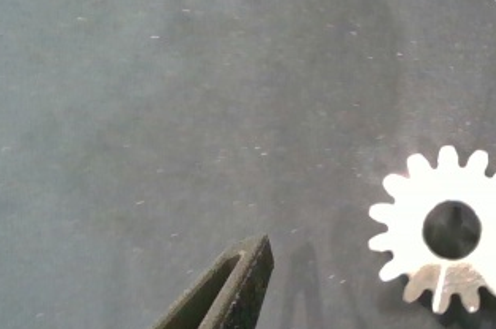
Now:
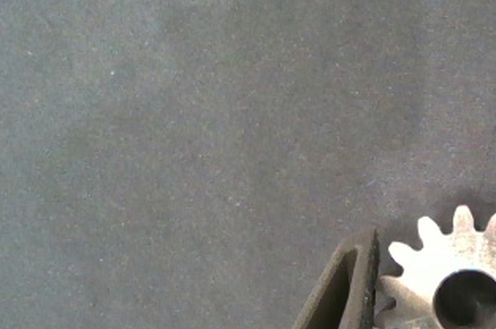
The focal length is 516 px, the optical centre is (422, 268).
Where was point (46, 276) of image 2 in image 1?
[91, 216]
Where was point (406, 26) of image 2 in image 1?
[414, 0]
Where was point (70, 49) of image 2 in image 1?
[118, 16]
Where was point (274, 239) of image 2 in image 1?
[295, 185]
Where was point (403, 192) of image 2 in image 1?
[407, 143]
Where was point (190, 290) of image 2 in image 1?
[220, 229]
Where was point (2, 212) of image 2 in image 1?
[53, 159]
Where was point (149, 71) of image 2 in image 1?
[188, 36]
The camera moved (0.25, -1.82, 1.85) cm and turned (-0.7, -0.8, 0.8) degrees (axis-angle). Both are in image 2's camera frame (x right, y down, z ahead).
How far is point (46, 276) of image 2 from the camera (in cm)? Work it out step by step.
Match in image 1: (91, 216)
Lens distortion: too large to triangulate
Estimated depth ≈ 13.6 cm
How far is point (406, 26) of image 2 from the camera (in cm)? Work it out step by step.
Match in image 1: (414, 0)
Lens distortion: small
With the camera's turn undone = (414, 0) rotated by (0.7, 0.8, -0.8) degrees = (417, -8)
Parallax in y = -8 − 26 = -34 px
Pixels from centre = -8 − 268 = -276 px
Depth = (focal length × move down − pixels from centre × move ahead) ÷ parallax = (516 × (-1.82) − (-276) × 1.85) ÷ (-34) = (-939.12 − (-510.6)) ÷ (-34) = -428.52 ÷ (-34) = 12.6 cm
